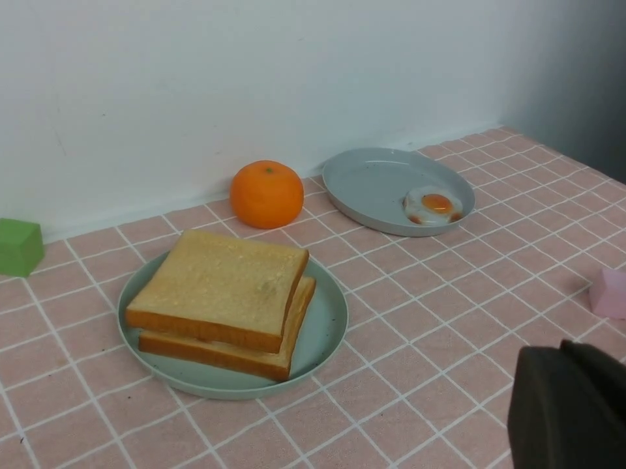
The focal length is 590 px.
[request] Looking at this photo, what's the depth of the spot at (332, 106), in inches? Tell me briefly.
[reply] Looks like 28.1 in.
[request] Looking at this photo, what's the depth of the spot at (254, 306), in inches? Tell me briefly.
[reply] Looks like 18.3 in.
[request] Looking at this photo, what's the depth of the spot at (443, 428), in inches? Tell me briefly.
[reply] Looks like 17.9 in.
